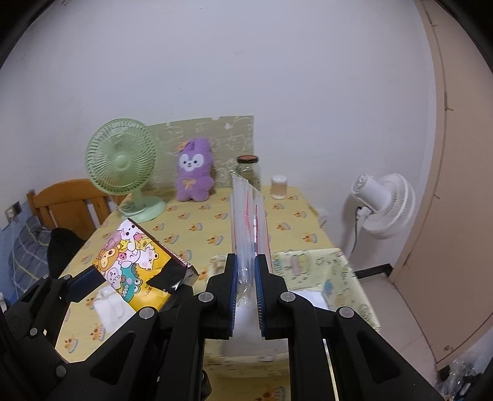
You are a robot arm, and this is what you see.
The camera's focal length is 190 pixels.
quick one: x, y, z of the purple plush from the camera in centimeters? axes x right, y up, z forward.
(-17.1, 13.4, 62.1)
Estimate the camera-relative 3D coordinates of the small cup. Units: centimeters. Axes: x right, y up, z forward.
(11.7, 8.7, 63.9)
